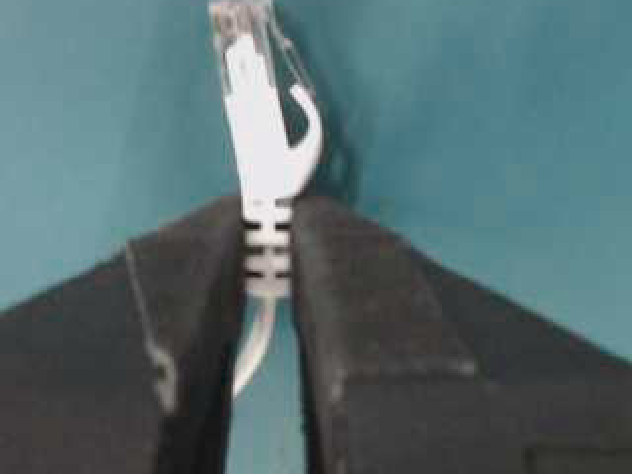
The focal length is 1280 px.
depth at the point at (105, 60):
7 in
line length the point at (289, 162) to the point at (609, 226):
2 in
camera depth of the point at (401, 157):
7 in
3D dist the point at (401, 157) to the point at (34, 178):
2 in
the point at (289, 162) vs the point at (542, 423) nearer:
the point at (542, 423)
the point at (538, 64) → the point at (105, 60) length:
2 in
the point at (34, 178) camera depth:
7 in
range to the point at (538, 64):
7 in
